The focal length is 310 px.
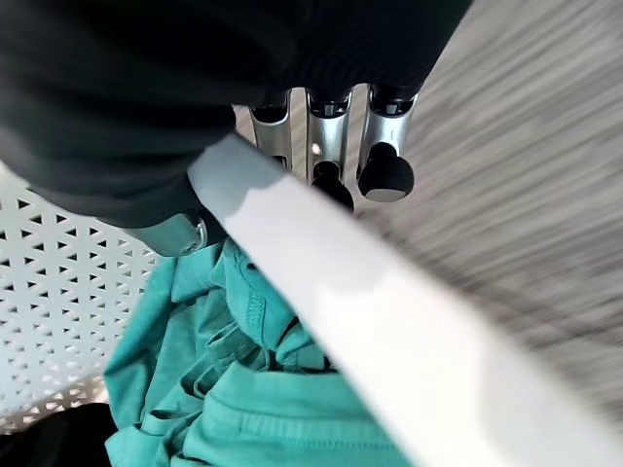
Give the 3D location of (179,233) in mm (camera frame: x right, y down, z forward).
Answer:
(-34, -4, 90)

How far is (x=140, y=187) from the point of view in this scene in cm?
6.7

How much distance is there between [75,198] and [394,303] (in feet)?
0.233

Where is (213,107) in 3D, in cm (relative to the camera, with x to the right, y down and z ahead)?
(-1.6, -2.8, 6.0)

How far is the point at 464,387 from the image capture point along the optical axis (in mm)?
55

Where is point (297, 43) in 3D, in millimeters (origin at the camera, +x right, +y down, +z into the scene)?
(0, -41, 61)

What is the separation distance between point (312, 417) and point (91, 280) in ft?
0.675

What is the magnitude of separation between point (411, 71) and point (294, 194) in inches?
1.67

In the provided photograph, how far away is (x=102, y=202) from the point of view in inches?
2.71

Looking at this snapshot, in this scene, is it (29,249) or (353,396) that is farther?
(29,249)

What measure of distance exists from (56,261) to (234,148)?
207 millimetres

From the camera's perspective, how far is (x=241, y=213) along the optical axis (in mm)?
80

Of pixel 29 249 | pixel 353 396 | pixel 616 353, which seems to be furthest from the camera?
pixel 616 353

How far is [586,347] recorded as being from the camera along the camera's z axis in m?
0.514

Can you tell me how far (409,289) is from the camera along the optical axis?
2.51 inches

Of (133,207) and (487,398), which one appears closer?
(487,398)

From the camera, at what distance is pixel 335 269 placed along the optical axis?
0.068 m

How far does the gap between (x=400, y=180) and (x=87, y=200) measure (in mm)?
101

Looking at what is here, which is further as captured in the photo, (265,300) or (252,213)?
(265,300)

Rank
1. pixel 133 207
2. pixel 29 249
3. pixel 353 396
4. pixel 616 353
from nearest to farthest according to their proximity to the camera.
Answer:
1. pixel 133 207
2. pixel 353 396
3. pixel 29 249
4. pixel 616 353

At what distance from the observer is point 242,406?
0.127 metres

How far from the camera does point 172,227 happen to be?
0.088 m

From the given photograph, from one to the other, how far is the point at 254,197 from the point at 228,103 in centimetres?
2.3
